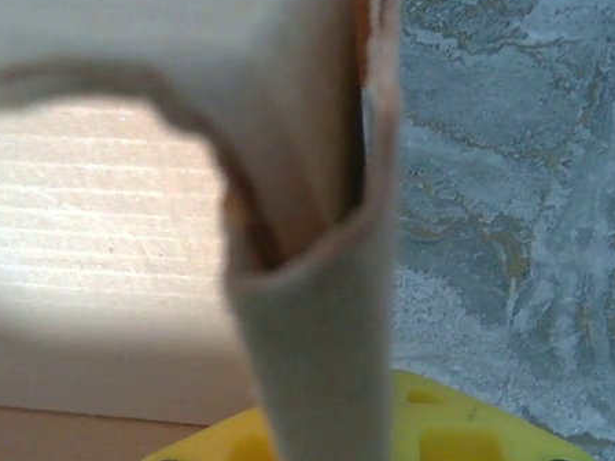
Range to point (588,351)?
22.7 cm

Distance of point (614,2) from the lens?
24.4 cm

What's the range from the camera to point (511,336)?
23.6 cm

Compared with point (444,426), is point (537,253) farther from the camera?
yes

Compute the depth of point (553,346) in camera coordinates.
23.1 cm

